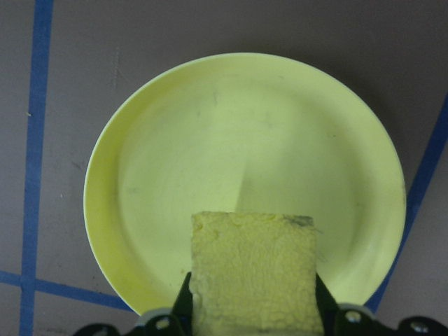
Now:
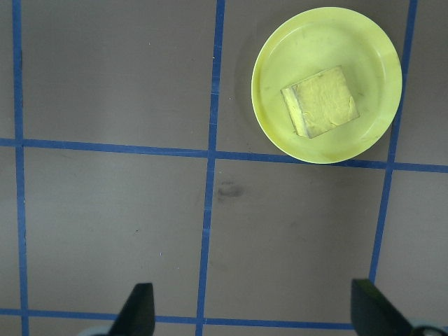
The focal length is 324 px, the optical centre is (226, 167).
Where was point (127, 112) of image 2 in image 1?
out of view
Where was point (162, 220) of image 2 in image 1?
out of view
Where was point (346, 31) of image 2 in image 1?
[307, 107]
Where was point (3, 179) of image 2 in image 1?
out of view
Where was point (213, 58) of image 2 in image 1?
[29, 116]
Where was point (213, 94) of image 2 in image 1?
[29, 182]
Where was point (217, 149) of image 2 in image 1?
[38, 276]
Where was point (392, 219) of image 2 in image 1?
out of view
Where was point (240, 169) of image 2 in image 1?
[79, 313]
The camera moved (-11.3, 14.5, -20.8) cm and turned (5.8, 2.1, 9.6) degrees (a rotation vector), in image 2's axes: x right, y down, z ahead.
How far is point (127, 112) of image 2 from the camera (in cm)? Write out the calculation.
Same point in image 1: out of view, so can't triangulate
Depth by eye ≈ 41.0 cm
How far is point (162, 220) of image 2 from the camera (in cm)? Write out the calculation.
Same point in image 1: out of view, so can't triangulate
Depth by eye ≈ 43.6 cm
